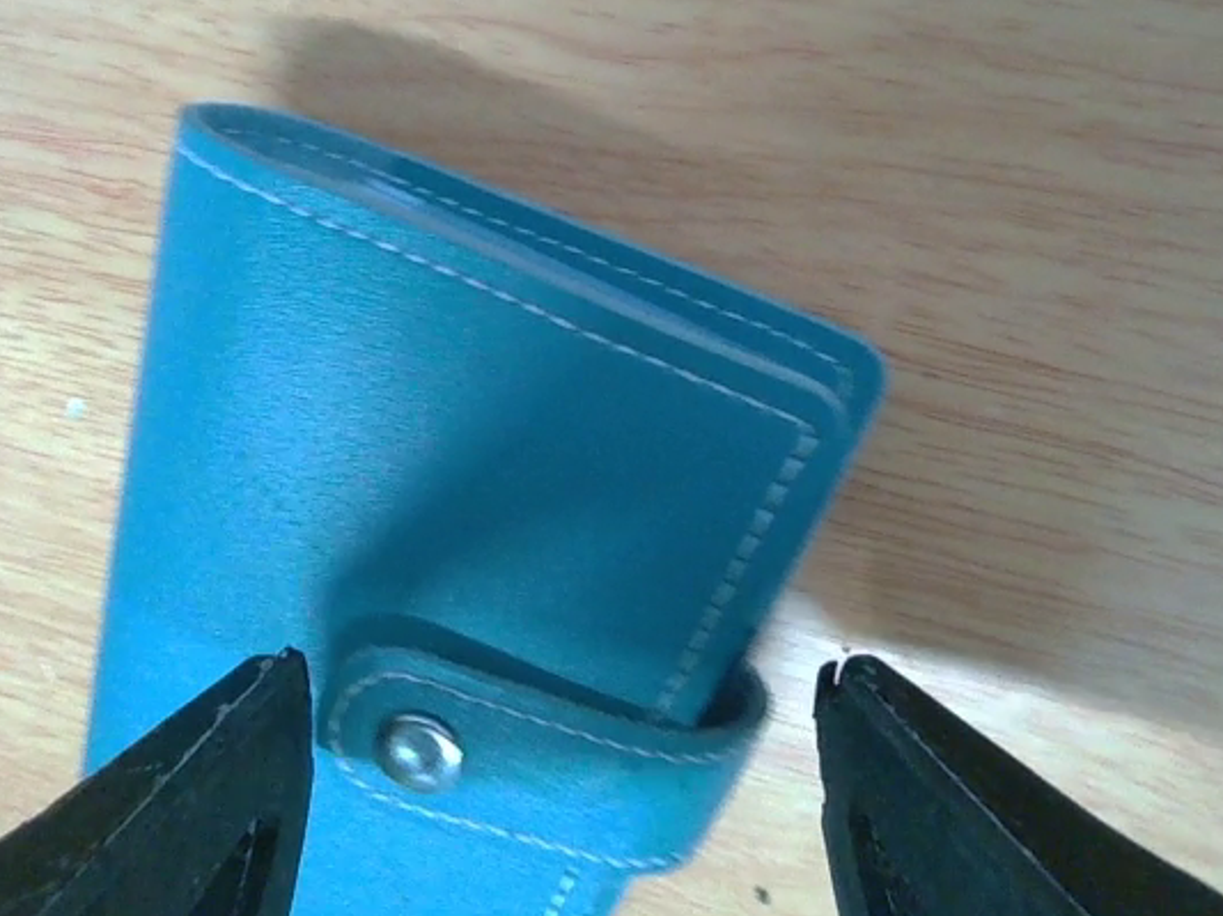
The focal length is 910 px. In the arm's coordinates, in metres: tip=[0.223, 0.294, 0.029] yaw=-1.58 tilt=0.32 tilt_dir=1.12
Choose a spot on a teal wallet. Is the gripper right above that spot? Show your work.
Teal wallet: pixel (476, 453)
Spot straight below the gripper: (563, 703)
Error right in the picture ≈ -0.008 m
Error up in the picture ≈ 0.028 m
Picture right, in the arm's axes = (cos(yaw), sin(yaw)) = (cos(-1.58), sin(-1.58)) = (-0.009, -1.000)
Picture up, in the arm's axes = (-sin(yaw), cos(yaw)) = (1.000, -0.009)
Move = error right * picture right + error up * picture up = -0.008 * (-0.009, -1.000) + 0.028 * (1.000, -0.009) = (0.028, 0.008) m
Target = tip + move = (0.223, 0.294) + (0.028, 0.008) = (0.251, 0.302) m
Length of the move = sqrt(0.028^2 + 0.008^2) = 0.029 m
Lined up (within 0.02 m)? 0.029 >= 0.02, so no
